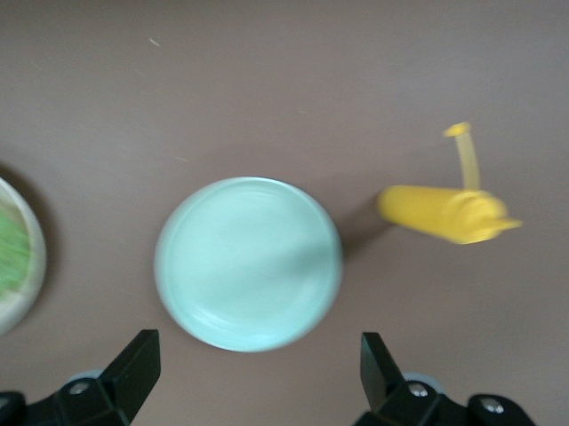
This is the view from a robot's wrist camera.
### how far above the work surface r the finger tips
0.245 metres

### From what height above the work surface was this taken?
0.400 metres

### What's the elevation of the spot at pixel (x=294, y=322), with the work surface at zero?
0.020 metres

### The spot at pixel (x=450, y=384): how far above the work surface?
0.000 metres

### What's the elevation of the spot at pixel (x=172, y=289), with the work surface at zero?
0.020 metres

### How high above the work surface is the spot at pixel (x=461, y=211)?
0.146 metres

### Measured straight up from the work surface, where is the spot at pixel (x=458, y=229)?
0.146 metres

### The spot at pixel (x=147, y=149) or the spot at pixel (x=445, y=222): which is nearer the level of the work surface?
the spot at pixel (x=147, y=149)

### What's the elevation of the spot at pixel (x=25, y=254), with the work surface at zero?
0.023 metres

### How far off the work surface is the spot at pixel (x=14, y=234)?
0.025 metres

